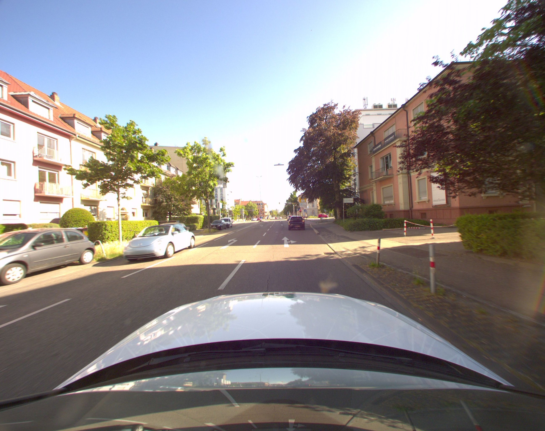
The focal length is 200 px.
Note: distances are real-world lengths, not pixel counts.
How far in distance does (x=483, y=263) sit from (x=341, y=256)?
377 centimetres

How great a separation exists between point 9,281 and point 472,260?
13.0 m

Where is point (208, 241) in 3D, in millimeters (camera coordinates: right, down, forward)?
(-4898, 1910, 14793)

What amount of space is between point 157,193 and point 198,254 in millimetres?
27852

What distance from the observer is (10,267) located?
18.9 feet

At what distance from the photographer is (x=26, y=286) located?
229 inches

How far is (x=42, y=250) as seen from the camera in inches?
261

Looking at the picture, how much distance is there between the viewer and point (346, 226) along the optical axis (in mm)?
17492

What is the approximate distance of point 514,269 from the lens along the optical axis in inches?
181

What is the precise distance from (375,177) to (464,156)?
64.8ft

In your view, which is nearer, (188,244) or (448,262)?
(448,262)

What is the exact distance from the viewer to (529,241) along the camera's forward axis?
4682 mm

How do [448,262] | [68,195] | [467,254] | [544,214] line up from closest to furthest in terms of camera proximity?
[544,214] → [448,262] → [467,254] → [68,195]

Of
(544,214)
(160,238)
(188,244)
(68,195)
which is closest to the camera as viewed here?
(544,214)

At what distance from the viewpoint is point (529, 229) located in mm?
4642

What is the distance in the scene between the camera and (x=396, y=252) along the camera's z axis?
726 cm

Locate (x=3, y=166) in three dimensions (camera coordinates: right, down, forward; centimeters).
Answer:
(-2070, -359, 1546)

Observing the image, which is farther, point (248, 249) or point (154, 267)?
point (248, 249)

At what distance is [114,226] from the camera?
15.2 m

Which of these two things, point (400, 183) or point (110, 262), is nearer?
point (110, 262)

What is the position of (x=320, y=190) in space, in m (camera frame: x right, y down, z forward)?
(6.77, -3.56, 30.87)

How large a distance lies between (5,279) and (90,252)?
8.89 feet

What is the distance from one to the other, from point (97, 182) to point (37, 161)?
12.7m
